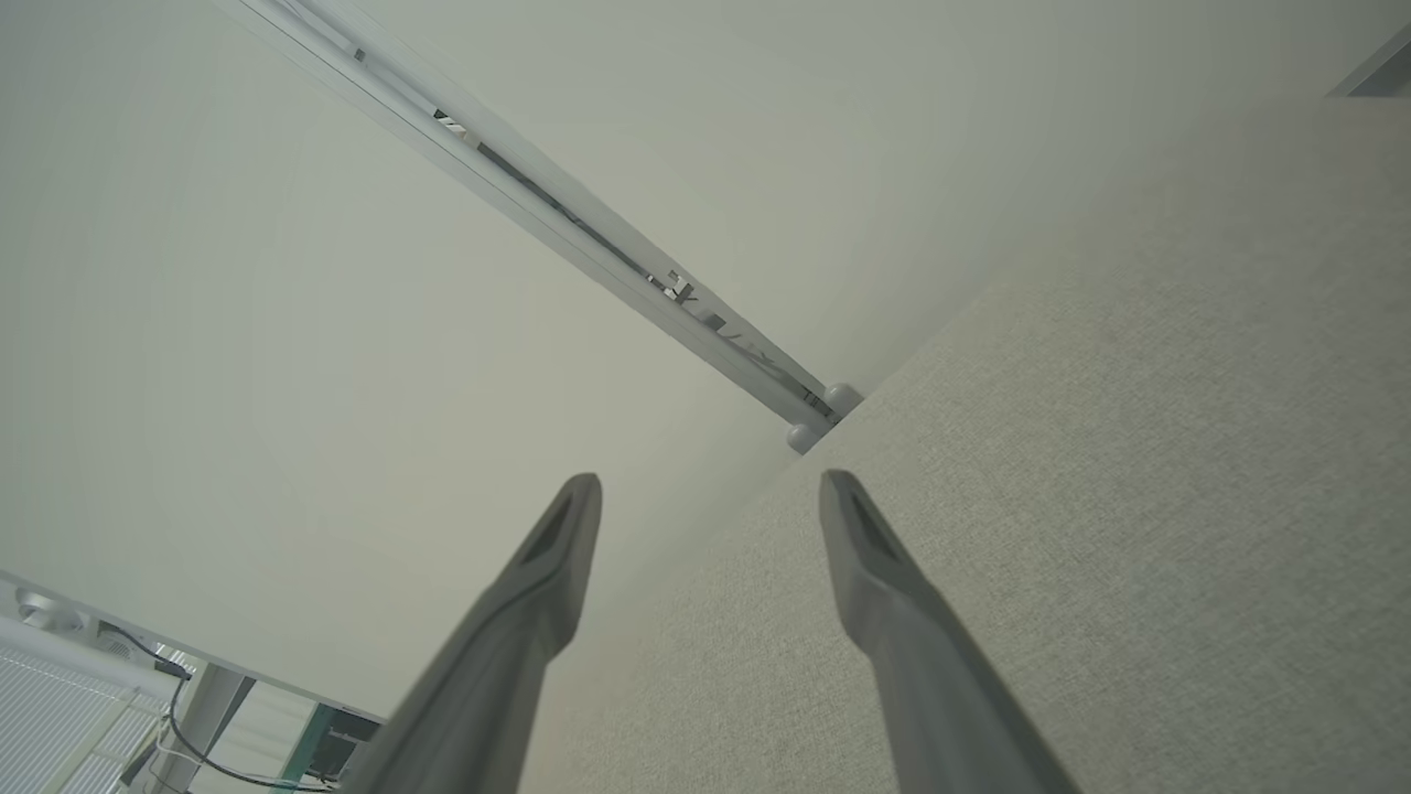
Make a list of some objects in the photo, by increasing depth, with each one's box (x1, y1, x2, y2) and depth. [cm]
grey fabric partition panel: [523, 100, 1411, 794], 21.7 cm
white metal rail: [214, 0, 860, 451], 50.1 cm

